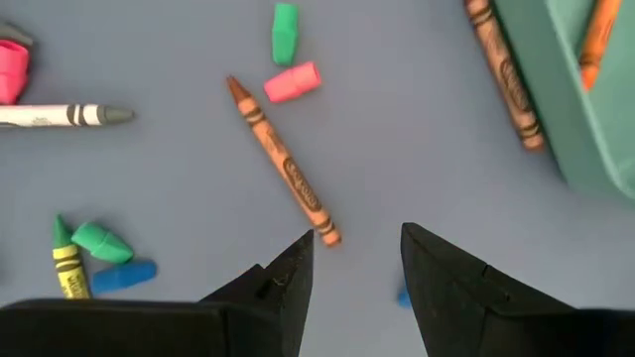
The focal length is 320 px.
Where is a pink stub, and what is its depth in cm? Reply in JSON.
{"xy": [299, 79], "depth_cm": 14.0}
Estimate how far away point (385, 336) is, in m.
0.180
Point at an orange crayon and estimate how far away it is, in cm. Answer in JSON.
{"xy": [589, 60], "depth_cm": 15.1}
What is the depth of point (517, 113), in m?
0.159
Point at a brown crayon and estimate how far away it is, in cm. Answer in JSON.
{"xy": [250, 109], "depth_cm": 14.4}
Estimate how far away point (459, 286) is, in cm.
6.4
